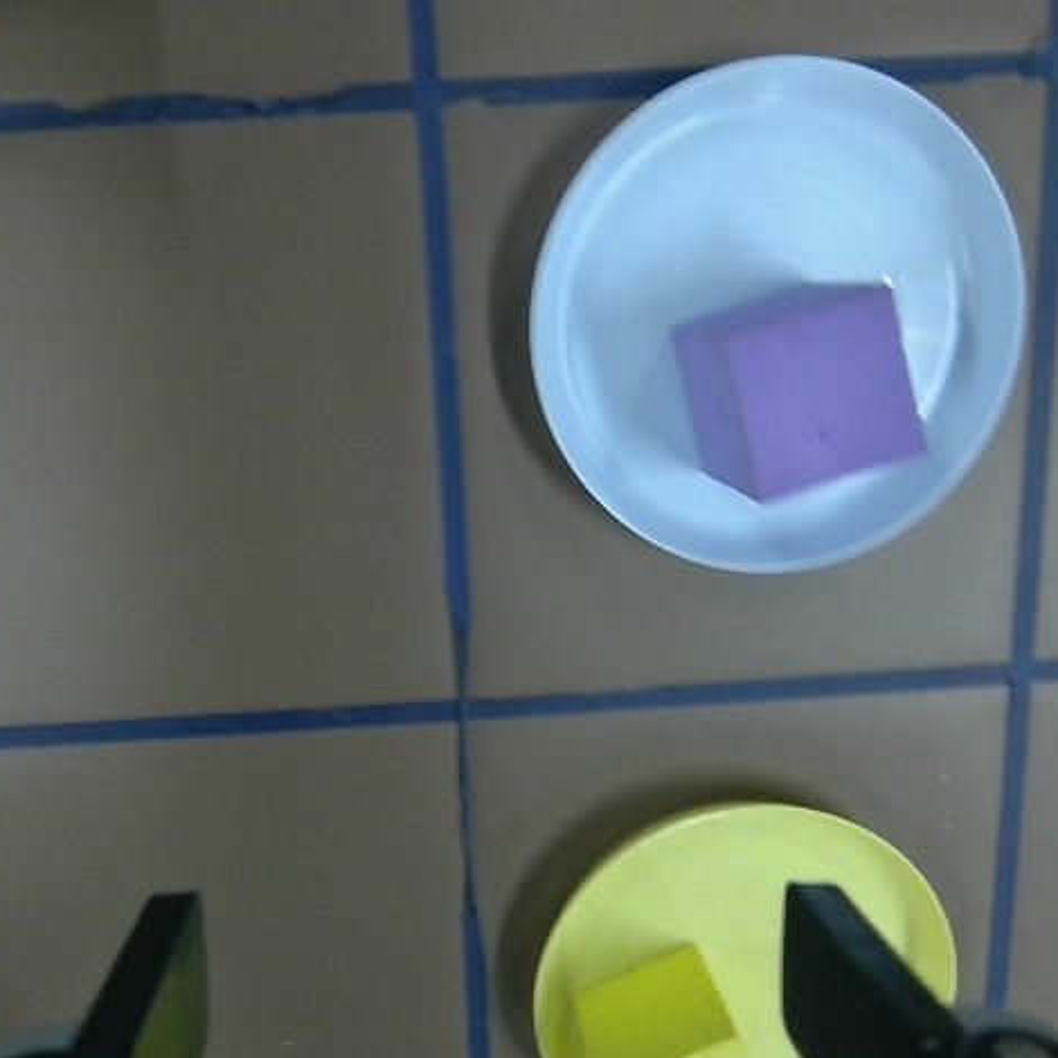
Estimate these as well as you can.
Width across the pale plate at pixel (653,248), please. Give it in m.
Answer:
0.189
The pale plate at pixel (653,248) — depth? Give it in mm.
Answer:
393
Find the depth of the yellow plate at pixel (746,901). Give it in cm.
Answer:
45.6
